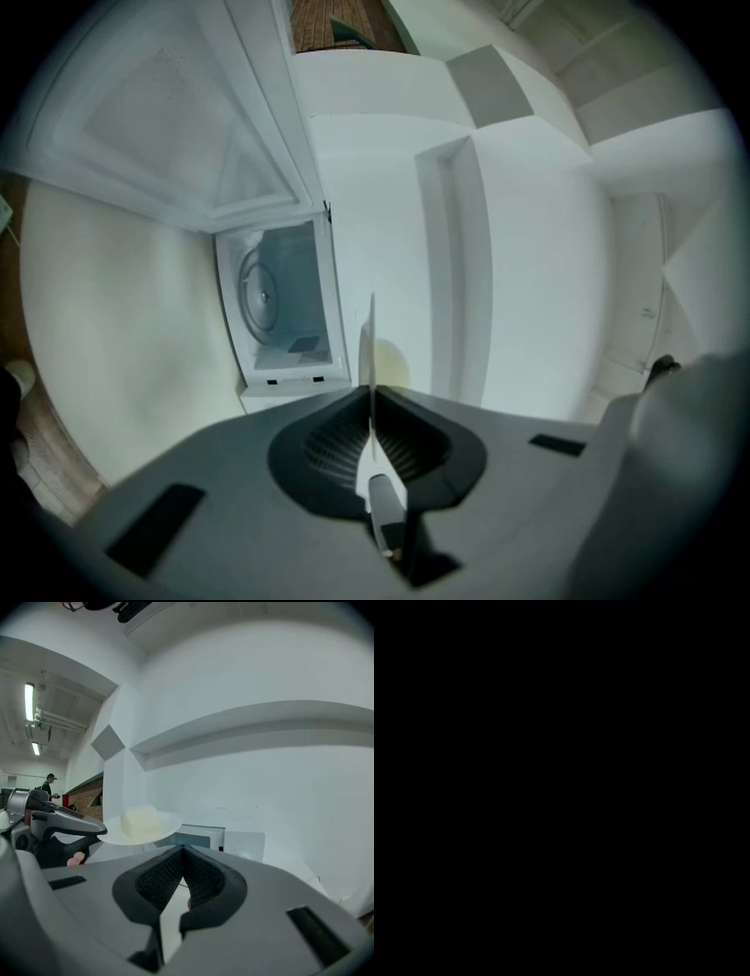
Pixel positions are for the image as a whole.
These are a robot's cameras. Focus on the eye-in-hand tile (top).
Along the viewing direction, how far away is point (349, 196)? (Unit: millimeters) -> 548 millimeters
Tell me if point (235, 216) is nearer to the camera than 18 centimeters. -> Nope
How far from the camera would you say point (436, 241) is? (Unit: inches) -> 24.3 inches
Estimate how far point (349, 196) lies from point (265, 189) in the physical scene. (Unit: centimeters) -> 42.0 centimeters
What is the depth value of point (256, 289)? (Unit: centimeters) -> 36.8 centimeters
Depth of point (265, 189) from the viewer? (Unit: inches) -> 7.4 inches
